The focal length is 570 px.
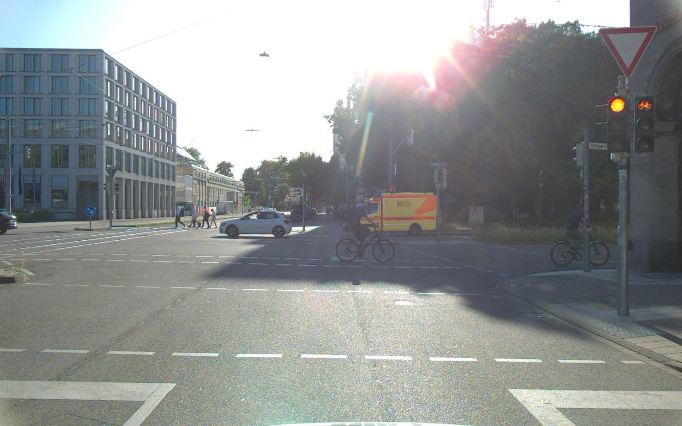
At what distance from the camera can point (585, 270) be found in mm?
14677

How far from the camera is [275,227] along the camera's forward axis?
31892 mm

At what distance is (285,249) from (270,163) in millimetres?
58277

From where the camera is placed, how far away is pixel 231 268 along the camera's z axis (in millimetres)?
14885

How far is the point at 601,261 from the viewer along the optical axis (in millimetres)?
16875

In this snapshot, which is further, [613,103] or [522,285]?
[522,285]

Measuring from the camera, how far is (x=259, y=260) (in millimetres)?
17519

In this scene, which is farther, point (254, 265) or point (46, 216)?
point (46, 216)

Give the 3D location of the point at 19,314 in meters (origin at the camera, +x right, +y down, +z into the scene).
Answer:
(-4.66, 1.42, 8.16)

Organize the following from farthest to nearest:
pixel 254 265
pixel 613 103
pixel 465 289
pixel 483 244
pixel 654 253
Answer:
pixel 483 244
pixel 254 265
pixel 654 253
pixel 465 289
pixel 613 103

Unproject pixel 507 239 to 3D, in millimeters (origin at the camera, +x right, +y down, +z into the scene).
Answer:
(6865, 1212, 24518)

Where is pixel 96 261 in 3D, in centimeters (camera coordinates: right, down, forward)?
(-698, 138, 1600)

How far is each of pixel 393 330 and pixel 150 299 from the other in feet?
14.5

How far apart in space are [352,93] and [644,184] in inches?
1542

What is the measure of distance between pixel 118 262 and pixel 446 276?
29.1ft

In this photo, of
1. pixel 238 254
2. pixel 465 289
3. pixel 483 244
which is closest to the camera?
pixel 465 289

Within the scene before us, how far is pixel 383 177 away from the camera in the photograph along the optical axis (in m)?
45.8

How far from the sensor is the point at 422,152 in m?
44.1

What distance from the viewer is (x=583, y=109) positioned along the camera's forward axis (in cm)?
4574

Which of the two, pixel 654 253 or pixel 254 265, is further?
pixel 254 265

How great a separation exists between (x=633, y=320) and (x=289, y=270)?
867 centimetres

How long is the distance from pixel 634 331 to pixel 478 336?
84.2 inches

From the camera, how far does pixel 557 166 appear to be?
42.9m
